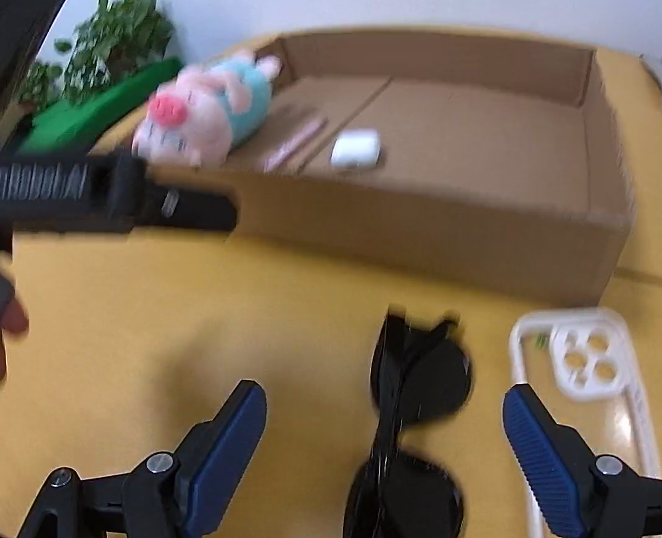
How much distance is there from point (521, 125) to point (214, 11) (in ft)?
3.598

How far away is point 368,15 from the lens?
822 mm

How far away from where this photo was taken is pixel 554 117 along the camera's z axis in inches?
14.16

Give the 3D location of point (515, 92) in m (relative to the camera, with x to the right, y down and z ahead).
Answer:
(0.215, -0.217, 0.387)

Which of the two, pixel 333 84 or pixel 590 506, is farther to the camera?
pixel 333 84

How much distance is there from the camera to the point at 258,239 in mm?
309

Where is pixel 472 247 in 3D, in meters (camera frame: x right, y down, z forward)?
(0.081, -0.013, 0.210)

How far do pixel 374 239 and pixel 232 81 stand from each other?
0.799 ft

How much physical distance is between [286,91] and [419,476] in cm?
52.5

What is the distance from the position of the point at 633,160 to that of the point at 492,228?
0.857 feet

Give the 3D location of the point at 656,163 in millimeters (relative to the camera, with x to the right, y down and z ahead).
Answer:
(339, -118, 285)

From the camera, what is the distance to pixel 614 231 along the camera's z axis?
0.151 metres

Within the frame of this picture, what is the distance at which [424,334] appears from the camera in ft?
0.717

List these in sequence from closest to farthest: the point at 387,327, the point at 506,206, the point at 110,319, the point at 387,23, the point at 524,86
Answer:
the point at 506,206, the point at 387,327, the point at 110,319, the point at 524,86, the point at 387,23

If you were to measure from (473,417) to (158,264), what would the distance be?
28.4cm

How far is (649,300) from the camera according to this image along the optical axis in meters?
0.194

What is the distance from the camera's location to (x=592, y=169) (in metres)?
0.273

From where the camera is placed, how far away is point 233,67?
1.238ft

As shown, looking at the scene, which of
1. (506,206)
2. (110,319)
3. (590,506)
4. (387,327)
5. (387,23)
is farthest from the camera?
(387,23)

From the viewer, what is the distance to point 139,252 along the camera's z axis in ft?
1.128

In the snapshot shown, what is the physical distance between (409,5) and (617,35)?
497mm

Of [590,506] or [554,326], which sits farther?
[554,326]

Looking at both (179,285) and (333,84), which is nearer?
(179,285)
